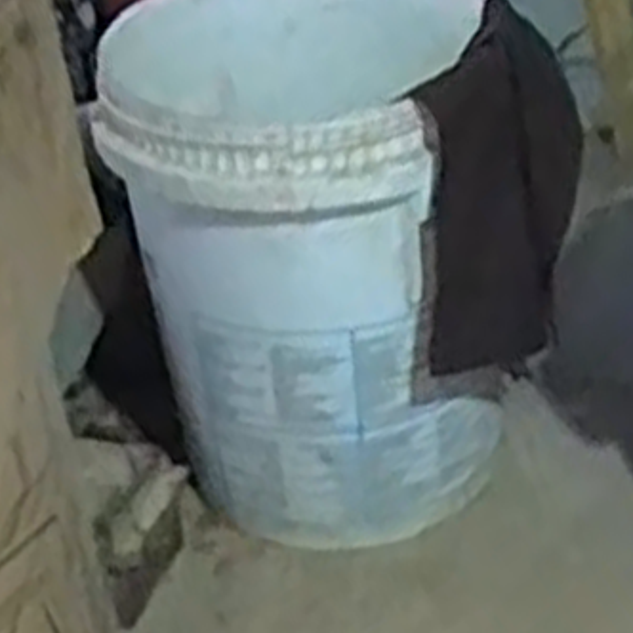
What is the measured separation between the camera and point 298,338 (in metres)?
1.445

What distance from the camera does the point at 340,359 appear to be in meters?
1.454

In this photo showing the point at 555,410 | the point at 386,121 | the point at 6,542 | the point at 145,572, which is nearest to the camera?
the point at 6,542

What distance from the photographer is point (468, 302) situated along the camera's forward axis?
1.434 meters

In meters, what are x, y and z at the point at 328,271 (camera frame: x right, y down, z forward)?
(0.012, -0.041, 1.385)

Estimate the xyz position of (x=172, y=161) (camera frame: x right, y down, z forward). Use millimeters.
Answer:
(-127, -137, 1351)

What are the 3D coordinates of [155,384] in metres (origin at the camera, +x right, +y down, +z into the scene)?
(-0.188, 0.080, 1.763)

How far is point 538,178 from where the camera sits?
139.2 cm

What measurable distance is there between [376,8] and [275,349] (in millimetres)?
416

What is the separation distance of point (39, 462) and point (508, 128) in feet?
1.780

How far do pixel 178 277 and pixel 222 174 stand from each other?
0.161 metres

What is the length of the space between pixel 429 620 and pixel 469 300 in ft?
1.102

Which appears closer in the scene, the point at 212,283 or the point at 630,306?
the point at 212,283

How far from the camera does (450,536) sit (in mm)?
1608

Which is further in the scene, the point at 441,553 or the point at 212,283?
the point at 441,553

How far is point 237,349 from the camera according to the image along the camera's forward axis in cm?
148.1

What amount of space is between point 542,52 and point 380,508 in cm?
50.5

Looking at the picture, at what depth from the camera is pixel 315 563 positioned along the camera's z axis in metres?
1.603

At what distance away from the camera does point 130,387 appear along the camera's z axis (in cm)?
177.0

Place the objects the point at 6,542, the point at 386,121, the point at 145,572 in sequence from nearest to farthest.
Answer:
the point at 6,542
the point at 386,121
the point at 145,572

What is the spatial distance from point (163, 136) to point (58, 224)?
27.5 centimetres

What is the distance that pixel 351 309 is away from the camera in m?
1.418
